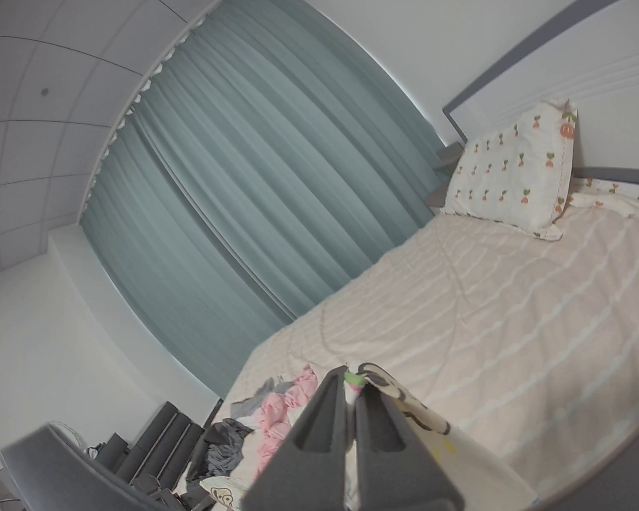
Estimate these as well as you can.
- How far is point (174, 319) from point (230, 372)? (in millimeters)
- 794mm
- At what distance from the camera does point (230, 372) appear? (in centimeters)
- 207.5cm
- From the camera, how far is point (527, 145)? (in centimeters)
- 41.5cm
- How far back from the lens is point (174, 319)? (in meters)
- 1.984m
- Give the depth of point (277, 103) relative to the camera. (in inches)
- 51.4in
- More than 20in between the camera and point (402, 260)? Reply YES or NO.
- YES
